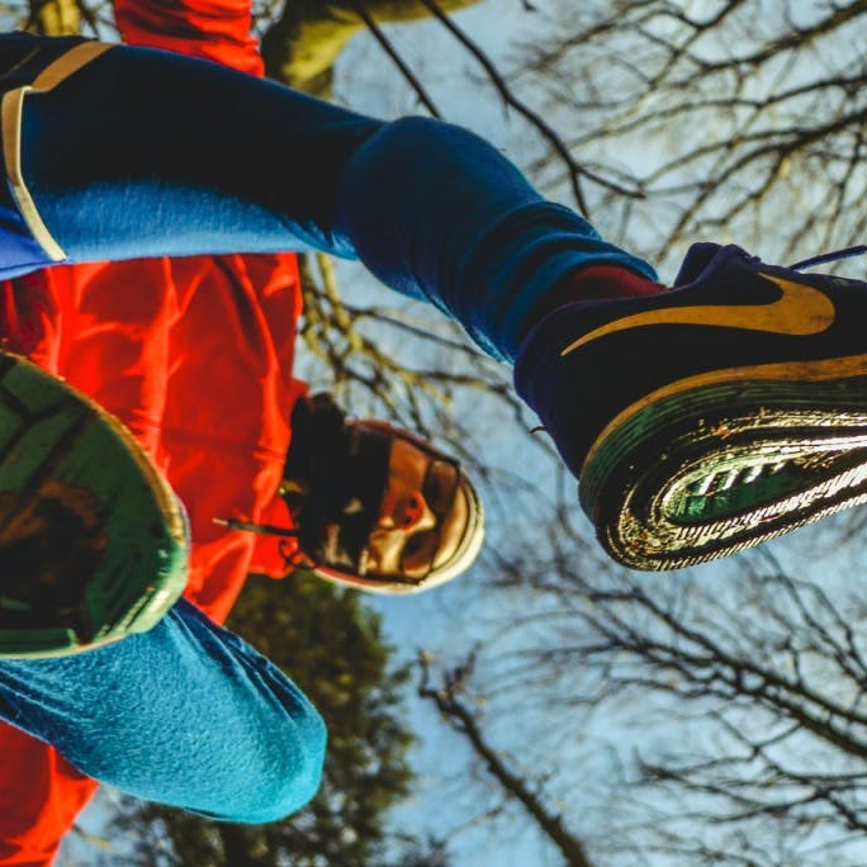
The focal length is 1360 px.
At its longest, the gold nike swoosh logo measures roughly 116 millimetres.
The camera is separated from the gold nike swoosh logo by 574 millimetres.
